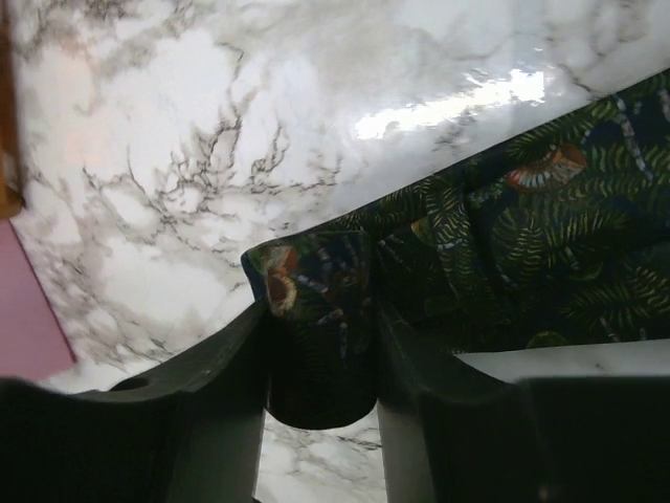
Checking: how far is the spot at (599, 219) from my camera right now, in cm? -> About 10.9 centimetres
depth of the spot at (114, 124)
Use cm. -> About 23.5 centimetres
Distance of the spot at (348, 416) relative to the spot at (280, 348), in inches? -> About 1.1 inches
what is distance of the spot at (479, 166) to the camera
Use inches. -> About 4.9 inches
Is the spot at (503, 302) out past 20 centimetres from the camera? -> No
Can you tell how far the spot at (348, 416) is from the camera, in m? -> About 0.116 metres
